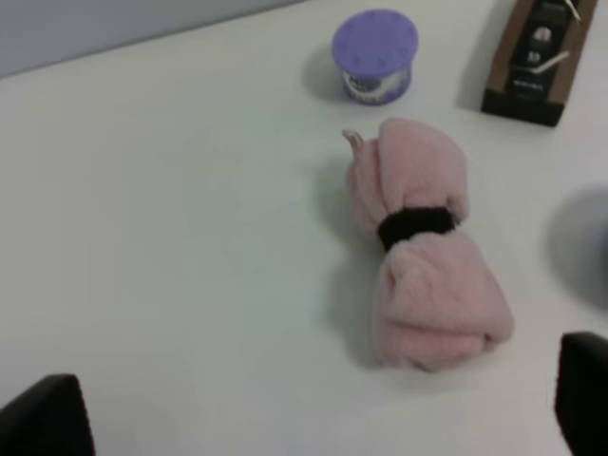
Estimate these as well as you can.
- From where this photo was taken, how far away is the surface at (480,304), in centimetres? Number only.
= 38.1
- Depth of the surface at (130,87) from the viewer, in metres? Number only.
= 0.633
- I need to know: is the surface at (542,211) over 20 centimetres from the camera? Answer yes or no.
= yes
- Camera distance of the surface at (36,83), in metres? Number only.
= 0.664
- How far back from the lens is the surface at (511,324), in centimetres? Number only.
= 39.5
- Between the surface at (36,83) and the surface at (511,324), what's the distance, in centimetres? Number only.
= 56.8
